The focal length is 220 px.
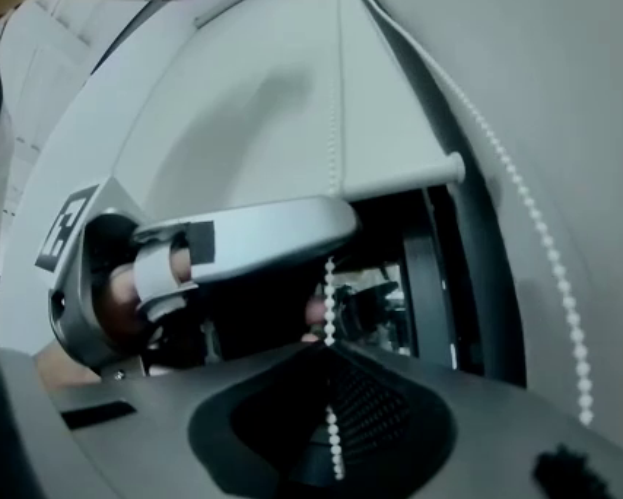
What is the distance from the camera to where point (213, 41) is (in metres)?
0.508

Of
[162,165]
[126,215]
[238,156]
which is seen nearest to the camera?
[126,215]

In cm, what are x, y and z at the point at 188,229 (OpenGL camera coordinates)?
(-5.7, 0.8, -9.6)

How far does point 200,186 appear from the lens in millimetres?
272

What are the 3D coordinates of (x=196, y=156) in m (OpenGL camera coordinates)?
(-0.177, 0.137, -0.300)

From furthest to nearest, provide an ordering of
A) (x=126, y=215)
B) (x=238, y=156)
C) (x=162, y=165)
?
1. (x=162, y=165)
2. (x=238, y=156)
3. (x=126, y=215)

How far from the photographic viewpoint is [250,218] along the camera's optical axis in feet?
0.325

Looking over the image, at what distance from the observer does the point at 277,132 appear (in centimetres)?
23.6

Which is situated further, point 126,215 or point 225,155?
point 225,155

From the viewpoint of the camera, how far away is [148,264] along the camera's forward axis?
9.7 cm

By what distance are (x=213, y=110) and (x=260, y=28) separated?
12.04 inches

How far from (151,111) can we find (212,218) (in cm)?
72.3

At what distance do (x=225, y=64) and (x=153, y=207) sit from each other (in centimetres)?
34.9

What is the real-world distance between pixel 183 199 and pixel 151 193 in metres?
0.123

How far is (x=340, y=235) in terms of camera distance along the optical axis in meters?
0.104

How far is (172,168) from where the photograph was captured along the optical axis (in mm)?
325

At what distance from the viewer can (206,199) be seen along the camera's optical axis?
0.843 ft

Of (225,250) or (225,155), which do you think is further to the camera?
(225,155)

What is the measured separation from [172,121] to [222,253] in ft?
1.585

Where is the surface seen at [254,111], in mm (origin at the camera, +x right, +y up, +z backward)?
(-82, 188, -268)

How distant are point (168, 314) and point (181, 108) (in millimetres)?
499

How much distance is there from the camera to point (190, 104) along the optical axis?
382 millimetres
